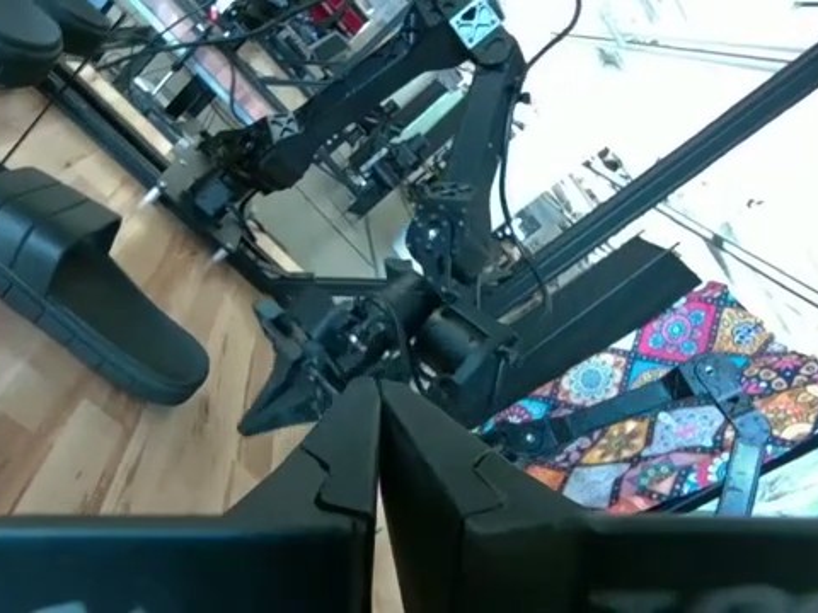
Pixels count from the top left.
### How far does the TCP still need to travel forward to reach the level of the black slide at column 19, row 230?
Around 25.8 cm forward.

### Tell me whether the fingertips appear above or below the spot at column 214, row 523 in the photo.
In the photo, the fingertips are above the spot at column 214, row 523.

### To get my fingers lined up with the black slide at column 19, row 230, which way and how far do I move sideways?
Roughly 21.9 cm to the left.

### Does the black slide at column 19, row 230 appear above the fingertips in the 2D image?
Yes.

